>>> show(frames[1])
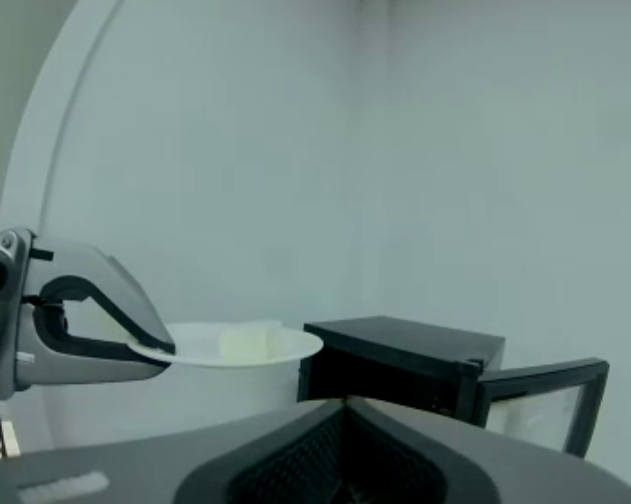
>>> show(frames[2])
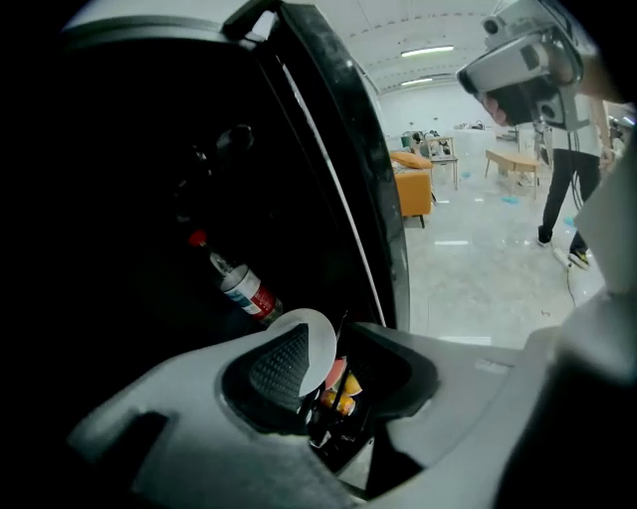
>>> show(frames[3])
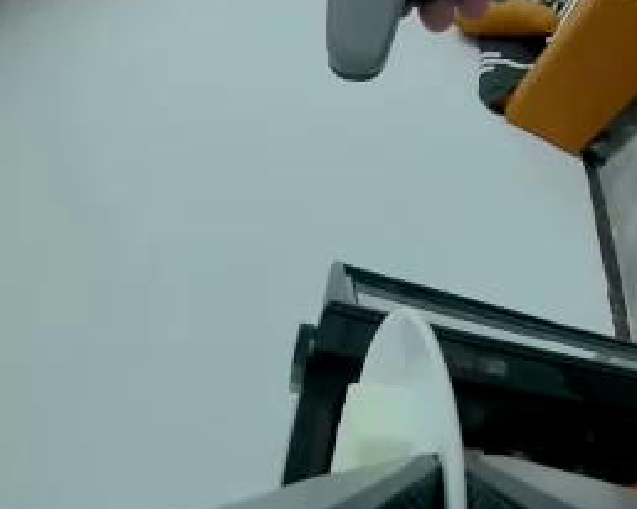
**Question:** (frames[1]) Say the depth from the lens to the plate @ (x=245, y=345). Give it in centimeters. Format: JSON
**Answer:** {"result_cm": 17.6}

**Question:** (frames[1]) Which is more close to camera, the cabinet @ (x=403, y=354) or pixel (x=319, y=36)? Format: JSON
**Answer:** {"result": "cabinet @ (x=403, y=354)"}

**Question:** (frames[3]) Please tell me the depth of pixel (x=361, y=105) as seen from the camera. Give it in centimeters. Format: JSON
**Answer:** {"result_cm": 126.0}

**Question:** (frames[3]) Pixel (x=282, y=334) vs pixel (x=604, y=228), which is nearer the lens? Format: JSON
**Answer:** {"result": "pixel (x=282, y=334)"}

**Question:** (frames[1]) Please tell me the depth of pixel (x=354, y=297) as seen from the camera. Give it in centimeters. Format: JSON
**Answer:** {"result_cm": 104.3}

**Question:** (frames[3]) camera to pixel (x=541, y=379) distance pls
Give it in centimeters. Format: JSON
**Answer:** {"result_cm": 32.0}

